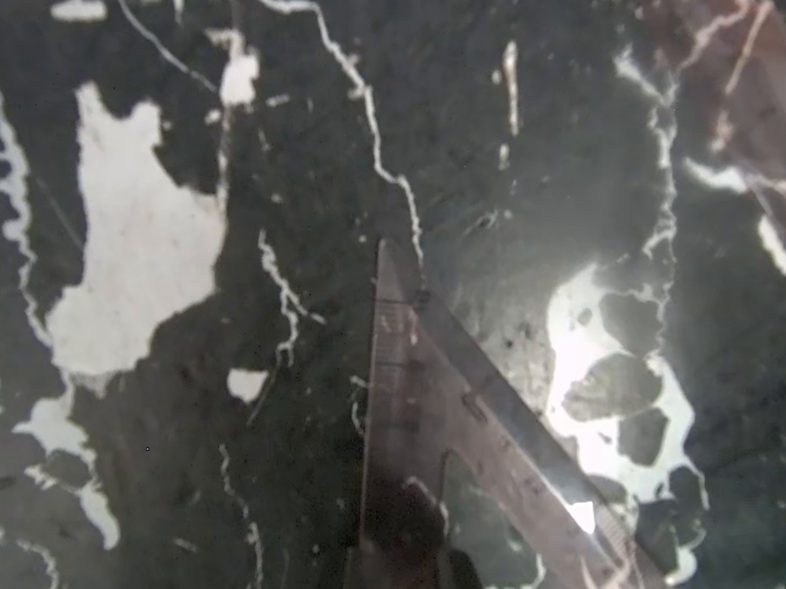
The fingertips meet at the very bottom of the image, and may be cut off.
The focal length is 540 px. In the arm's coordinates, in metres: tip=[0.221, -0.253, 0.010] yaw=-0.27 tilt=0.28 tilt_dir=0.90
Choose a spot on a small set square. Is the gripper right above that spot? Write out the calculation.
Small set square: at (484, 438)
Spot straight below the gripper: (400, 572)
Gap right in the picture: about 0.015 m
Gap up in the picture: about 0.024 m
Picture right, in the arm's axes = (cos(yaw), sin(yaw)) = (cos(-0.27), sin(-0.27)) = (0.964, -0.267)
Picture up, in the arm's axes = (-sin(yaw), cos(yaw)) = (0.267, 0.964)
Move = gap right * picture right + gap up * picture up = 0.015 * (0.964, -0.267) + 0.024 * (0.267, 0.964) = (0.021, 0.019) m
Target = tip + move = (0.221, -0.253) + (0.021, 0.019) = (0.242, -0.234) m
Length of the move = sqrt(0.021^2 + 0.019^2) = 0.028 m
Lined up (within 0.02 m)? 0.028 >= 0.02, so no
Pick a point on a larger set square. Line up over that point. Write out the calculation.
Larger set square: at (693, 6)
Spot straight below the gripper: (400, 572)
Gap right in the picture: about 0.045 m
Gap up in the picture: about 0.089 m
Picture right, in the arm's axes = (cos(yaw), sin(yaw)) = (cos(-0.27), sin(-0.27)) = (0.964, -0.267)
Picture up, in the arm's axes = (-sin(yaw), cos(yaw)) = (0.267, 0.964)
Move = gap right * picture right + gap up * picture up = 0.045 * (0.964, -0.267) + 0.089 * (0.267, 0.964) = (0.067, 0.074) m
Target = tip + move = (0.221, -0.253) + (0.067, 0.074) = (0.288, -0.179) m
Length of the move = sqrt(0.067^2 + 0.074^2) = 0.100 m
Lined up to begin with (within 0.02 m)? 0.100 >= 0.02, so no
